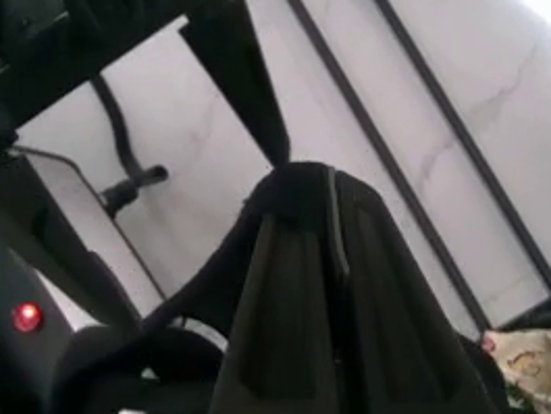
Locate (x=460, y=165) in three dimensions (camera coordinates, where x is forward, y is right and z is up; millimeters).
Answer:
(1078, 296, 67)

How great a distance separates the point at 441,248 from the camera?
102.5 cm

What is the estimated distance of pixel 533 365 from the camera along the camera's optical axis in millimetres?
517

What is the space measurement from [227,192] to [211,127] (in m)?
0.103

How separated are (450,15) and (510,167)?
0.282 meters

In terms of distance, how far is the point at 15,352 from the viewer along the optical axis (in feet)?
2.062

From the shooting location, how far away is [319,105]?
41.50 inches

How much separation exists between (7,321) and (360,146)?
1.984 ft

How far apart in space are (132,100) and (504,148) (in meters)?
0.602

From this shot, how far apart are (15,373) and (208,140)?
472mm

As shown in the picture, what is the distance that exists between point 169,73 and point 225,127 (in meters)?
0.118

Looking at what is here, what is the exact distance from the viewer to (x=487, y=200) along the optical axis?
1.069 meters

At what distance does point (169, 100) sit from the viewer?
997mm

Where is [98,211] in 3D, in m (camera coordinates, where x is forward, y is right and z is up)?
(0.683, -0.181, -0.004)

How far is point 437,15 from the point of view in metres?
1.149

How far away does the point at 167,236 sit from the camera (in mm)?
941

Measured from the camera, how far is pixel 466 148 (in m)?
1.087

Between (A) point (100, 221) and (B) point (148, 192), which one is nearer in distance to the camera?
(A) point (100, 221)

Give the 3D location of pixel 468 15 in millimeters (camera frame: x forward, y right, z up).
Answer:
(1160, 333, 330)

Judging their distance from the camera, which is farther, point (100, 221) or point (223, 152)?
point (223, 152)
